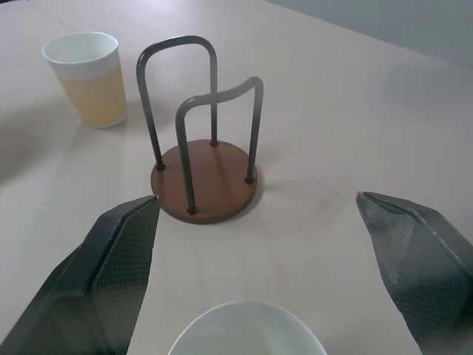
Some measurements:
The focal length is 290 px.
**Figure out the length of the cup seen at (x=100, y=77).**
Roughly 10.2 cm.

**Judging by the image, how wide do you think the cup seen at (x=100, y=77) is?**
Roughly 6.1 cm.

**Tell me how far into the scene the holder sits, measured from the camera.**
Roughly 28.3 cm.

